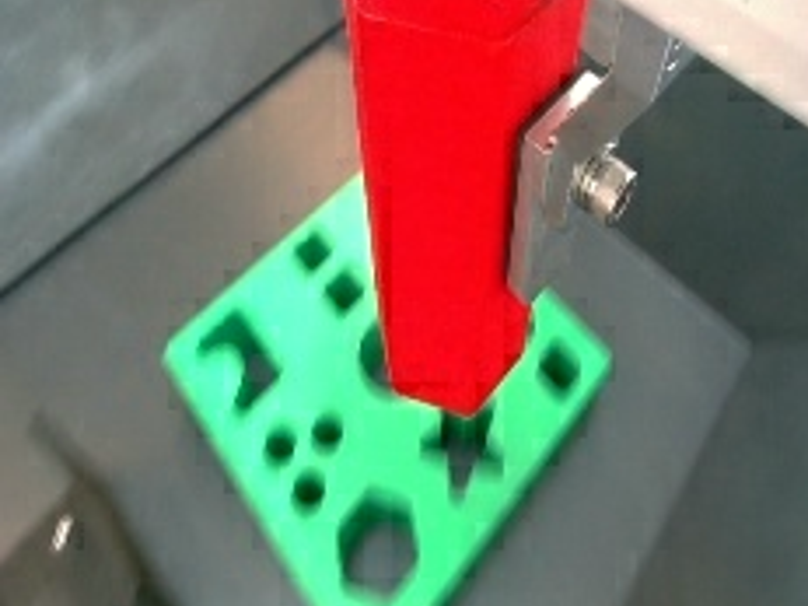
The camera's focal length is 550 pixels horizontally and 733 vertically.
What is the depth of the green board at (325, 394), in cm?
36.3
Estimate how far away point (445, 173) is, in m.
0.11
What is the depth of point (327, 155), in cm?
53.8
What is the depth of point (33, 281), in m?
0.47
